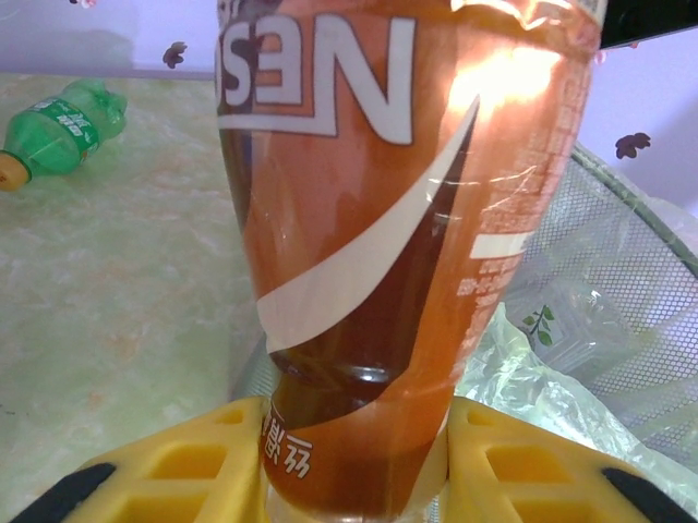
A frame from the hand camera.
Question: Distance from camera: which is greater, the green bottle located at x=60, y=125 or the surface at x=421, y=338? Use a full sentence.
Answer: Looking at the green bottle located at x=60, y=125 and the surface at x=421, y=338, the one further back is the green bottle located at x=60, y=125.

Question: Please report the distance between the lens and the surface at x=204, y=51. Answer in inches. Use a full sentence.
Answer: The surface at x=204, y=51 sits 25.2 in from the camera.

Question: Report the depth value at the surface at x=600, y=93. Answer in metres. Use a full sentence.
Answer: The distance from the camera to the surface at x=600, y=93 is 0.585 m.

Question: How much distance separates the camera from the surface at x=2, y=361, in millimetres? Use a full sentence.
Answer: The range from the camera to the surface at x=2, y=361 is 304 mm.

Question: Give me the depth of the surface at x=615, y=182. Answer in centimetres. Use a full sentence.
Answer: The range from the camera to the surface at x=615, y=182 is 31.6 cm.

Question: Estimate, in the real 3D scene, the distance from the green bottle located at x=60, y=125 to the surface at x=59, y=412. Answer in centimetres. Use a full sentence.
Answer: The distance of the green bottle located at x=60, y=125 from the surface at x=59, y=412 is about 25.1 cm.

